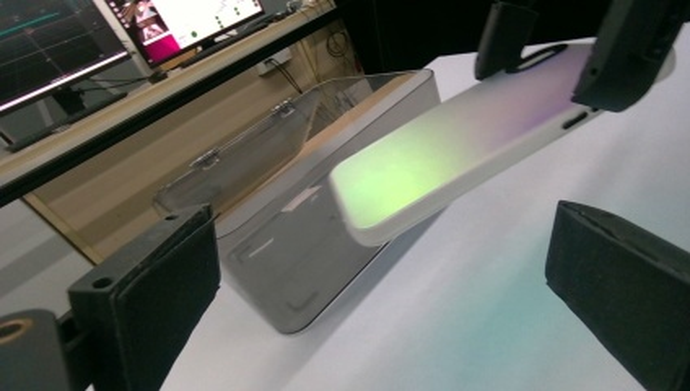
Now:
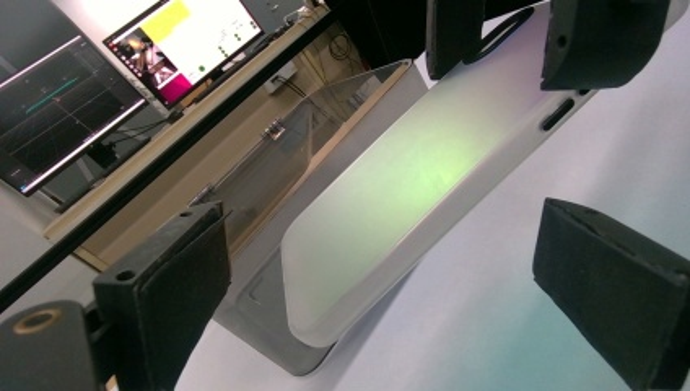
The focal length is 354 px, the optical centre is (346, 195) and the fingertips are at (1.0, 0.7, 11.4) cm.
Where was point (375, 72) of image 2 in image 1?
[376, 76]
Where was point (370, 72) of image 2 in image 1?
[374, 75]
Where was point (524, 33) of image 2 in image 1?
[558, 61]
